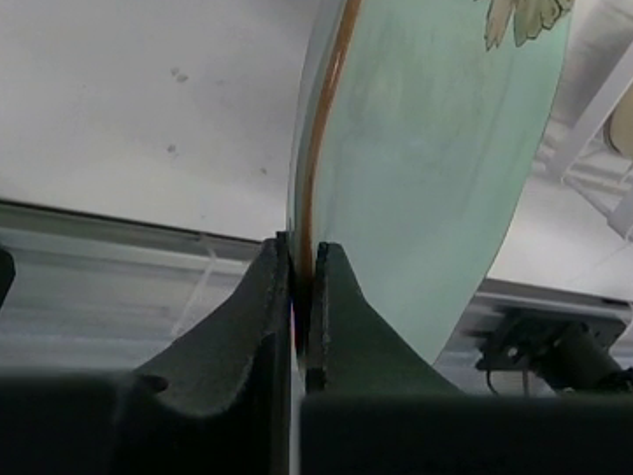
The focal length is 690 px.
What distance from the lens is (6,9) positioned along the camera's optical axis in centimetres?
26.2

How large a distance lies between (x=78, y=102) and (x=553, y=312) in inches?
18.47

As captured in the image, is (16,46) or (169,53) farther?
(169,53)

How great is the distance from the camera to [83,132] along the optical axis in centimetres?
31.1

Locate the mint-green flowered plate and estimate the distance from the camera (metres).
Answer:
(463,97), 0.216 metres

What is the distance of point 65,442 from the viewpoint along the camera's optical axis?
0.108ft

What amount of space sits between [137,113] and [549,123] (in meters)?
0.278

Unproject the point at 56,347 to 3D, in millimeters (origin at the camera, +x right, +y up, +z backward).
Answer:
(-143, -60, -390)

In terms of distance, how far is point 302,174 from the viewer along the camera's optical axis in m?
0.131

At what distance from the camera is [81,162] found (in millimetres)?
322

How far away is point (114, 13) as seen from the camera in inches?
11.06

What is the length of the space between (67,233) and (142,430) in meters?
0.323

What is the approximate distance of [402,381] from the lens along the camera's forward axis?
7.7 cm

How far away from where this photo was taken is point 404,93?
186mm

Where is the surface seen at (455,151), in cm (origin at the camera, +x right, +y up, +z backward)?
(4.5, 2.8, -22.2)

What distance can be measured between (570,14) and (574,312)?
1.427 feet

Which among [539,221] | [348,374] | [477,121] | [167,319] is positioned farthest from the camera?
[539,221]

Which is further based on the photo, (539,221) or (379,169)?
(539,221)
